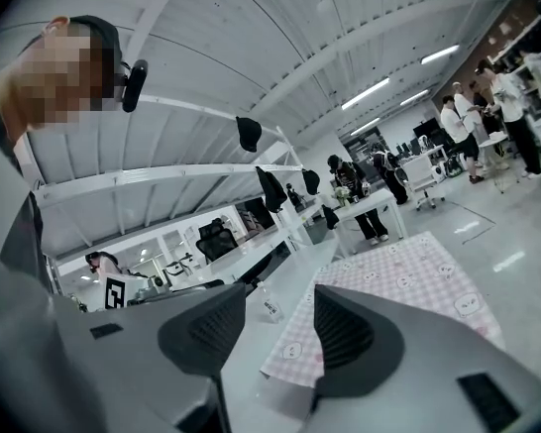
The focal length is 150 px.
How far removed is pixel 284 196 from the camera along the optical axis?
0.834 meters

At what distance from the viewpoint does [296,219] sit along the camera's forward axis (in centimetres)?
97.8

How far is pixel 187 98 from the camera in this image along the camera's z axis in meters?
1.428

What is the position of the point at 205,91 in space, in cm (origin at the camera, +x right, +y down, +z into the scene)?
(-83.5, -155.4, 146.9)

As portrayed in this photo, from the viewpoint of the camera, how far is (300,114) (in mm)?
2920

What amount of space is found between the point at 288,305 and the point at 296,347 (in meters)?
0.303

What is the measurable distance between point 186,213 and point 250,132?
73.3cm

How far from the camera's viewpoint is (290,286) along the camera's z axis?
958 millimetres

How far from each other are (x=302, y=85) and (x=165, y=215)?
9.245 ft

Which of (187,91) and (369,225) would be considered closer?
(187,91)

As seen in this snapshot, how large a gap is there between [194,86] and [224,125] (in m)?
1.125

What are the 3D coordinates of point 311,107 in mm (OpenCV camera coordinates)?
(887, -2430, 2797)

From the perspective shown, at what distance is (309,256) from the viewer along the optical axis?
1390mm

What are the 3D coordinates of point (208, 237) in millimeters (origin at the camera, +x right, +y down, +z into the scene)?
(-774, 260, 1794)

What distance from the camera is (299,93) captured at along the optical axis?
222.9cm

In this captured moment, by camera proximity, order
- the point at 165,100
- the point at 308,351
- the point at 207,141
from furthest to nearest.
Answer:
1. the point at 207,141
2. the point at 165,100
3. the point at 308,351

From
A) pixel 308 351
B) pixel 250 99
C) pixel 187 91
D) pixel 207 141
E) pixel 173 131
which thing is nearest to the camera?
pixel 308 351

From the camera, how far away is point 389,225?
2.163 m

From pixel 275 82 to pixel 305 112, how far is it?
1.357 m

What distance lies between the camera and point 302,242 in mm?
1797

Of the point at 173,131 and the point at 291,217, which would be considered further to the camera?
the point at 291,217

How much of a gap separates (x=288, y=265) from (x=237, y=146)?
1.243 metres

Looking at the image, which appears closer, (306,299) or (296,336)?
(296,336)
